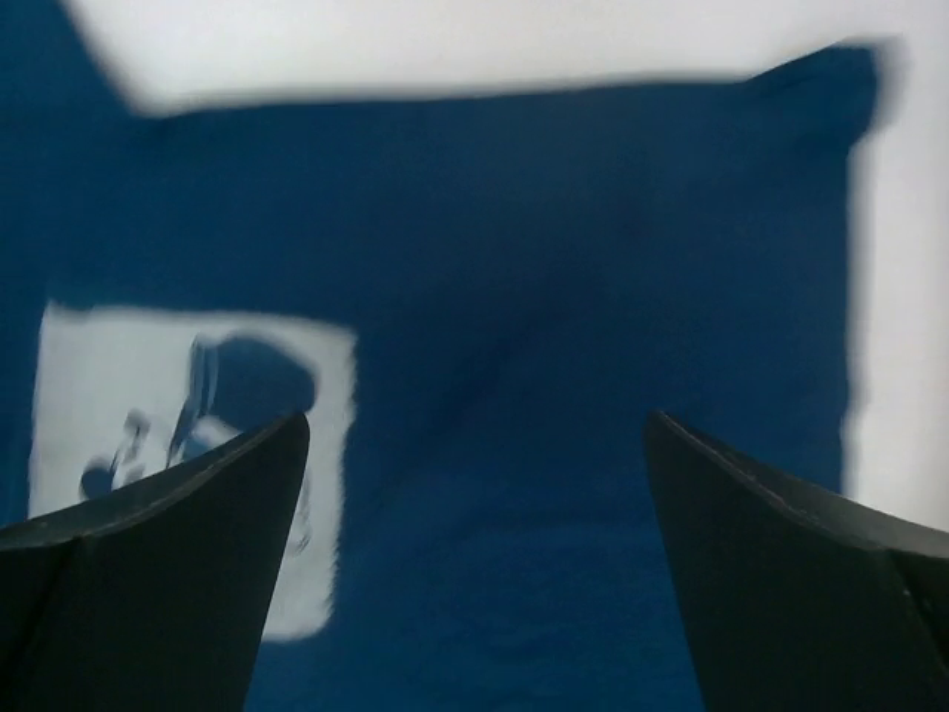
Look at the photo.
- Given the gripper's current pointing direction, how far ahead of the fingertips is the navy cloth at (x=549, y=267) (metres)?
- Looks like 0.155 m.
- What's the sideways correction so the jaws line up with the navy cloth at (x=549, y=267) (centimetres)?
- Best guess: 4.0 cm to the right.
